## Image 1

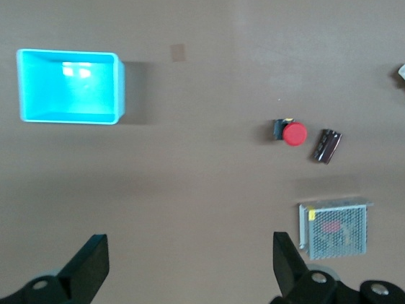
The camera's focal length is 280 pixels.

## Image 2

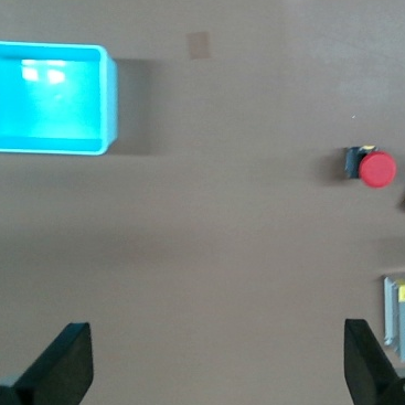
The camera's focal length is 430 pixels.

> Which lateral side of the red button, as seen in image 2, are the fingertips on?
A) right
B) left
B
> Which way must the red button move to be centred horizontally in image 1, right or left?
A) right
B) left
B
